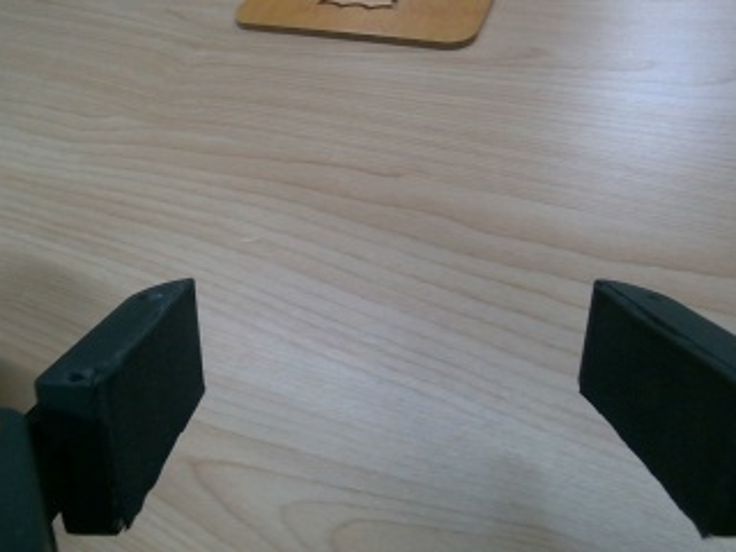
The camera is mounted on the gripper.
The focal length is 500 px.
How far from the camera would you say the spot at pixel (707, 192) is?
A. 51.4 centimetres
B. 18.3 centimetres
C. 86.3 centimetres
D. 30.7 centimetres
B
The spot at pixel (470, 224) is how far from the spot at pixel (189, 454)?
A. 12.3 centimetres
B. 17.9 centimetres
A
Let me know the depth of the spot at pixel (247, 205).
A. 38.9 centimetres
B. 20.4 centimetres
B
